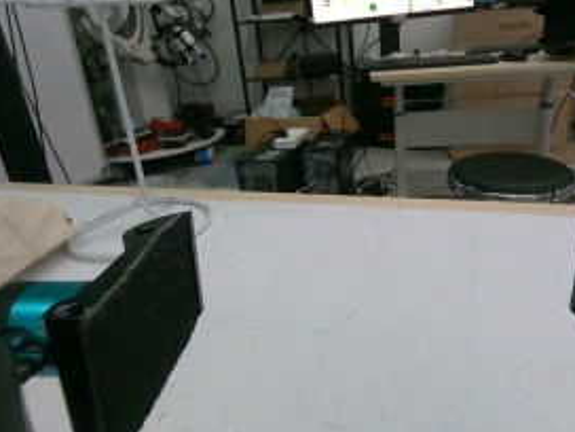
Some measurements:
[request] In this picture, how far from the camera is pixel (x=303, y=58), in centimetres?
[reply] 312.9 centimetres.
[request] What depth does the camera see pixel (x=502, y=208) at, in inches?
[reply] 16.7 inches.
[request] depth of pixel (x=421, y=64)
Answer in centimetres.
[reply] 148.7 centimetres.
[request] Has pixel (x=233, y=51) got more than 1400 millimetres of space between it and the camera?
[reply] Yes.
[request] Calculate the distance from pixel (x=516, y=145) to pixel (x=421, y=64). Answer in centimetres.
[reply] 94.5 centimetres.
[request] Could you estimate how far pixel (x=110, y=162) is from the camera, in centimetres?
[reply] 288.8 centimetres.
